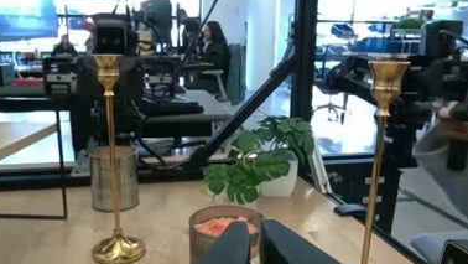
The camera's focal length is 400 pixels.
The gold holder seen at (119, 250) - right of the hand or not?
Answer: No
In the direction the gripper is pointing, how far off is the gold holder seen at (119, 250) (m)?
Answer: 0.333 m
